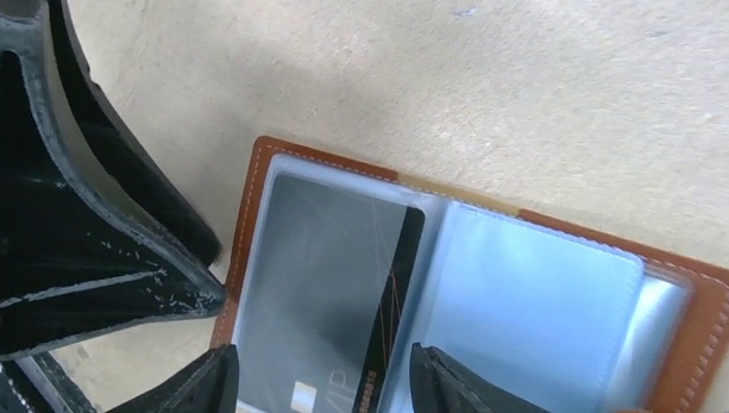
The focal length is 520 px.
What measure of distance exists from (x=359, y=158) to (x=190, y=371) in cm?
10.0

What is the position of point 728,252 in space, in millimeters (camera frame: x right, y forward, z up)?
(98, 143, -13)

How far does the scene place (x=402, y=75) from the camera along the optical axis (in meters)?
0.181

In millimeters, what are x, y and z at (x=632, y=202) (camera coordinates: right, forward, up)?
(76, 153, 1)

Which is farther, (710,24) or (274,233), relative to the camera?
(274,233)

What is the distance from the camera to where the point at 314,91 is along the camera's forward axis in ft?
0.639

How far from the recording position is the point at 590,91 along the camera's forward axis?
6.21 inches

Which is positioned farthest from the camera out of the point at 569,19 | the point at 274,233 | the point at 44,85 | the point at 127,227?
the point at 274,233

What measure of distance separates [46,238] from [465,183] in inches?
4.97

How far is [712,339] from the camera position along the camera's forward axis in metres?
0.144

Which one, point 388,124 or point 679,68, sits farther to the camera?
point 388,124

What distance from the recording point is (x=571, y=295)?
14.7cm

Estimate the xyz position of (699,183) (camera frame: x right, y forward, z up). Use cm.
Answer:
(9.1, 14.6, 0.6)

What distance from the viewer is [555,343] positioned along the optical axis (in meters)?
0.148

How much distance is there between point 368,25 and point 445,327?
107mm

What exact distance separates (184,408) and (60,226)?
2.87 inches

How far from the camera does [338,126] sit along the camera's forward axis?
0.191 metres

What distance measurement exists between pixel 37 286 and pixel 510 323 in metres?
0.136

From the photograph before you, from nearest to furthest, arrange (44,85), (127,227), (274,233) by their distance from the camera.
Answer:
1. (44,85)
2. (127,227)
3. (274,233)

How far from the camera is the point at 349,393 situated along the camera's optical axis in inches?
6.76

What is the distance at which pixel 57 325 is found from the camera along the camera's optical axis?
0.496 feet

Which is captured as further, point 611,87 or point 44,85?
point 611,87

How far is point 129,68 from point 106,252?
0.394ft
